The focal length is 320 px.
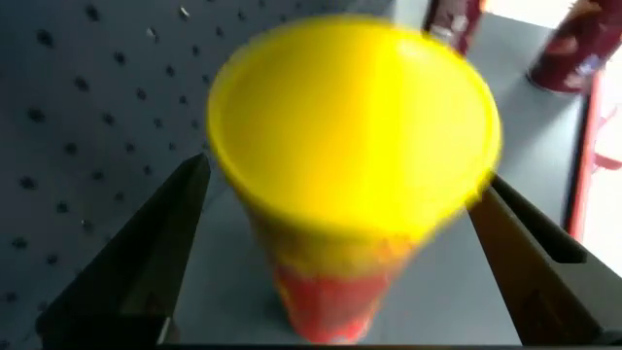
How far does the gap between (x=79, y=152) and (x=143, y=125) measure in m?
0.042

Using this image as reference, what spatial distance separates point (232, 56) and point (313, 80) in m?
0.216

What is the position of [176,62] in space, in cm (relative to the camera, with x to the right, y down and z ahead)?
(-9.2, -8.3, 21.8)

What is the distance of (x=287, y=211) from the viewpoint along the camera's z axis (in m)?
0.062

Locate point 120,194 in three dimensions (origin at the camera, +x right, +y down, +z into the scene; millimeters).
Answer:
(-130, 8, 219)

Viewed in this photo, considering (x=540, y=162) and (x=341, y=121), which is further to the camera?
(x=540, y=162)

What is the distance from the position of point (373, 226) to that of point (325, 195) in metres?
0.011

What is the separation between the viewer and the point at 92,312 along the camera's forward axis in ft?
0.214

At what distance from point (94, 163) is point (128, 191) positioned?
1.40 inches

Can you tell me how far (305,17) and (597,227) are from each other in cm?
34.0

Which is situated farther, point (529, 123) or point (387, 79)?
point (529, 123)

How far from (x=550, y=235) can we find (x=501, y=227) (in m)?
0.012

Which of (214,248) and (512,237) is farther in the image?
(214,248)

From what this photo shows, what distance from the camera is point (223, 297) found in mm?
254

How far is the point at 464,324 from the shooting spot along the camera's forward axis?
232 millimetres

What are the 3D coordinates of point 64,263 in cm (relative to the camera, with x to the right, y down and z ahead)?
(-15.5, 5.1, 20.2)

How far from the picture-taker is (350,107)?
0.071 metres

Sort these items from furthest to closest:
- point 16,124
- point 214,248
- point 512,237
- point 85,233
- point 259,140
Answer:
1. point 214,248
2. point 85,233
3. point 16,124
4. point 512,237
5. point 259,140

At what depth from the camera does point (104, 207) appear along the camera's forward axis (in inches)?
8.33

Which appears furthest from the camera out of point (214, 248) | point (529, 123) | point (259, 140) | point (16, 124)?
point (529, 123)

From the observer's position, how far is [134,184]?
226 millimetres

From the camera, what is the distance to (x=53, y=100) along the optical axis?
0.161 meters

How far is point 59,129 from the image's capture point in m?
0.169
